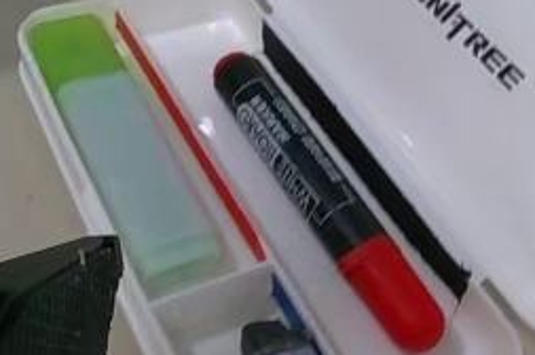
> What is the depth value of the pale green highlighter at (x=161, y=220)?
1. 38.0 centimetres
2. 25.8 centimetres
2. 25.8 centimetres
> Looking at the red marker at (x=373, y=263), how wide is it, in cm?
1.7 centimetres
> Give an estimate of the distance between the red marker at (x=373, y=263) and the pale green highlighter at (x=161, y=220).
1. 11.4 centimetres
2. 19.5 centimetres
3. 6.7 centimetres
3. 6.7 centimetres
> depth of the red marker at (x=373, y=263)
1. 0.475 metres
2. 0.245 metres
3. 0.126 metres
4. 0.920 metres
2. 0.245 metres
